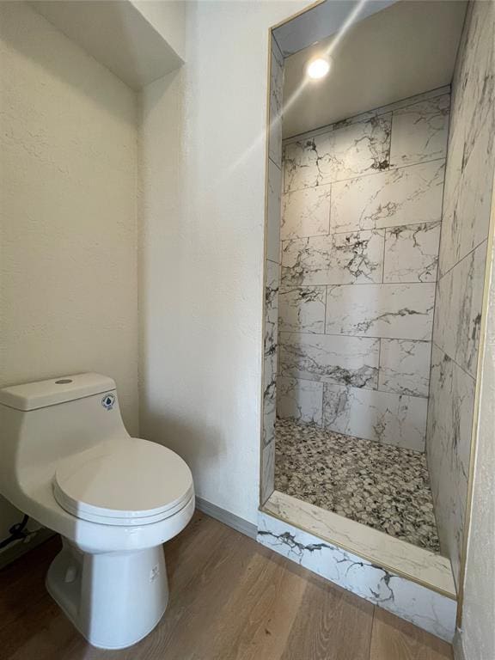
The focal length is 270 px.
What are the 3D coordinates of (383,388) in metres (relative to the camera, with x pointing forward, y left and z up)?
(1.87, -0.94, -0.40)

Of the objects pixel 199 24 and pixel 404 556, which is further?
pixel 199 24

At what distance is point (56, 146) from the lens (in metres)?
1.11

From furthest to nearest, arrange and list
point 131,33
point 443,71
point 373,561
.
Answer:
point 443,71, point 131,33, point 373,561

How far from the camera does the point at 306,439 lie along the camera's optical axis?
6.42ft

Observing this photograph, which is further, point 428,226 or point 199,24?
point 428,226

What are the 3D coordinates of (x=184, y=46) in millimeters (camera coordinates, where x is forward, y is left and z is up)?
(1217, 283, 1267)

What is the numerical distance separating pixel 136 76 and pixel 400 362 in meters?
2.17

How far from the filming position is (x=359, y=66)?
4.73 feet

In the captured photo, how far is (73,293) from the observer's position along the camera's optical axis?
1192 mm

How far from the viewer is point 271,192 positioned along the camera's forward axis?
3.52ft

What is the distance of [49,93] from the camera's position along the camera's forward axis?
3.54 ft

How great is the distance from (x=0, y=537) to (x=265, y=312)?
130 centimetres

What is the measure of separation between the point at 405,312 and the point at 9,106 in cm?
216

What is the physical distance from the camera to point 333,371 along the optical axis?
204 centimetres

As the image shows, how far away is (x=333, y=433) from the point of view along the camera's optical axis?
2.05 m

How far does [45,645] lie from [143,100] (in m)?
2.15

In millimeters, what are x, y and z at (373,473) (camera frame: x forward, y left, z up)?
(1564, -724, -823)

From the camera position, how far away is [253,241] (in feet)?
3.57

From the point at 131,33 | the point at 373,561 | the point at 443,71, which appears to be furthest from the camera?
the point at 443,71

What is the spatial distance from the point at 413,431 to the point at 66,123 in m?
2.50

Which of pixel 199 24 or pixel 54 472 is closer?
pixel 54 472

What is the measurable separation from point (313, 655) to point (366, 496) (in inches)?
28.2
